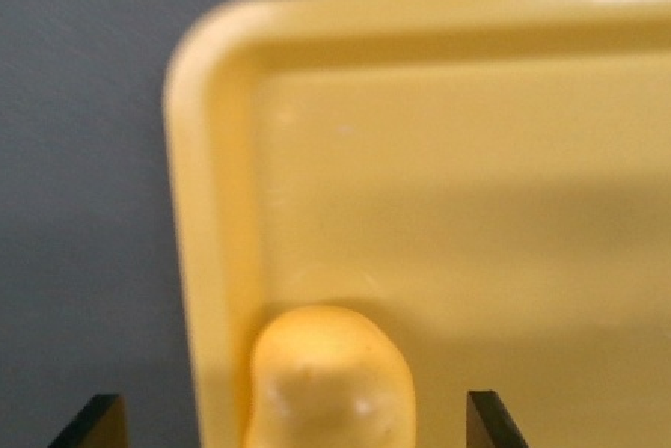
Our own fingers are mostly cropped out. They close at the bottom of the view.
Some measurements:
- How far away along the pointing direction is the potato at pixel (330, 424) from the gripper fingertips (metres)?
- About 0.034 m.
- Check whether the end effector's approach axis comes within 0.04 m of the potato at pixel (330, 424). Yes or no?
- yes
